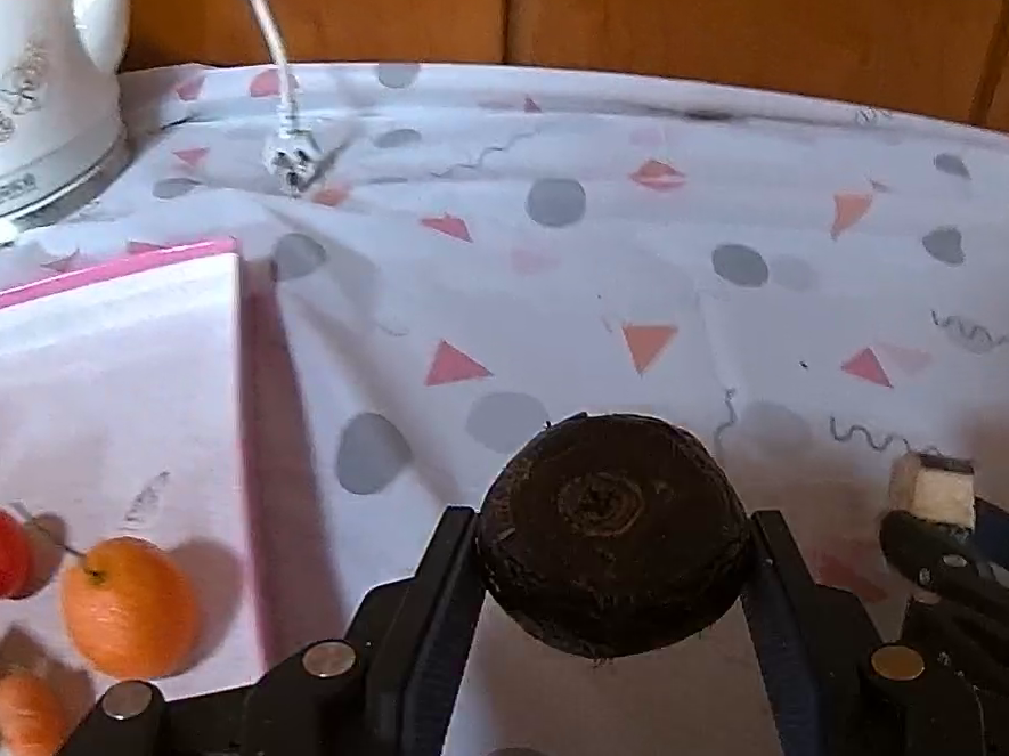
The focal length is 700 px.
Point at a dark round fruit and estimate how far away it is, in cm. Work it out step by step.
Location: (612, 535)
Edge pixels: (516, 621), (709, 456)
Size in the image = √((709 - 516)² + (621 - 456)²) = 254 px
Actual size ≈ 4.1 cm
Distance from the camera = focal length · actual size / size in the image = 700 · 4.1 / 254 = 11.3 cm
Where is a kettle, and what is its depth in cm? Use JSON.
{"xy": [35, 149], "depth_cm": 30.1}
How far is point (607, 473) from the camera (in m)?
0.112
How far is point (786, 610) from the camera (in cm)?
8.9
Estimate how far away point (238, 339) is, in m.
0.222
